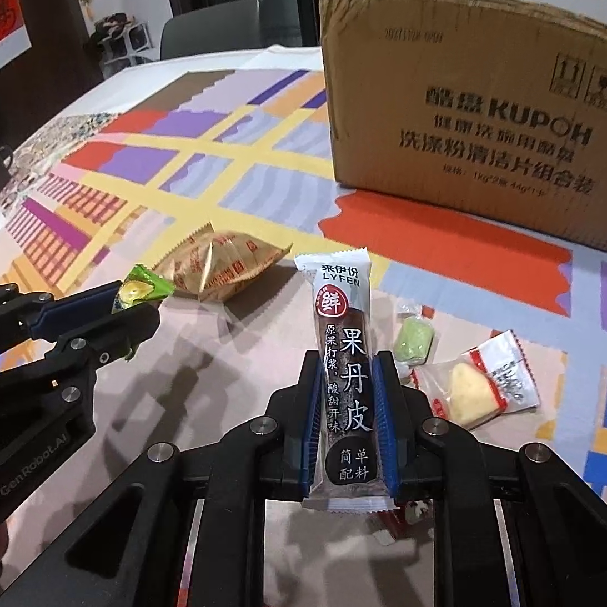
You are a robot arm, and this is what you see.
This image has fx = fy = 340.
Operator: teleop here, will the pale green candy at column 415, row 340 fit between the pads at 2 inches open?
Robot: yep
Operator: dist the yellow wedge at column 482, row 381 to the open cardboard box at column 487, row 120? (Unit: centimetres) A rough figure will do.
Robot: It's about 15 centimetres.
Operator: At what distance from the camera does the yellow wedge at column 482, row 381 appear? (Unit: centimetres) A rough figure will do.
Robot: About 16 centimetres.
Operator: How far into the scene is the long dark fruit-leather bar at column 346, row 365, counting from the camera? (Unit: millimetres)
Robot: Looks like 105 millimetres.
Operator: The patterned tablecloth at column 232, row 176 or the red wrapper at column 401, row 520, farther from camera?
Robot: That's the patterned tablecloth.
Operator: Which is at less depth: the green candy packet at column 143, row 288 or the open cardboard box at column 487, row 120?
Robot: Closer: the green candy packet
